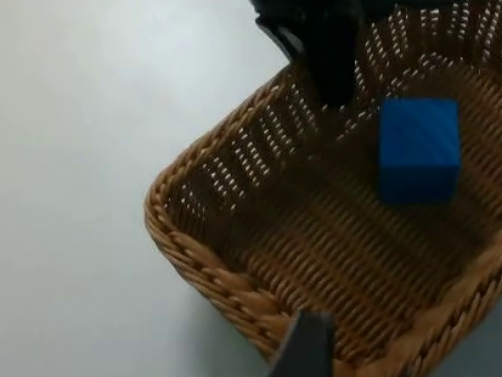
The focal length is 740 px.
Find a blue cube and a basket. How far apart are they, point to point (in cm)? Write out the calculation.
Blue cube: pixel (418, 127), depth ≈ 47.5 cm
Basket: pixel (268, 217), depth ≈ 50.7 cm
Gap in the image plane ≈ 11.6 cm
Depth gap = 50.7 - 47.5 = 3.2 cm
Distance = √(gap in the image plane² + depth gap²) = √(11.6² + 3.2²) = 12.0 cm
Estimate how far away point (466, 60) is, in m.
0.58
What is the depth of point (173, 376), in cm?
45.9
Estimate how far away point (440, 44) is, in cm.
58.1
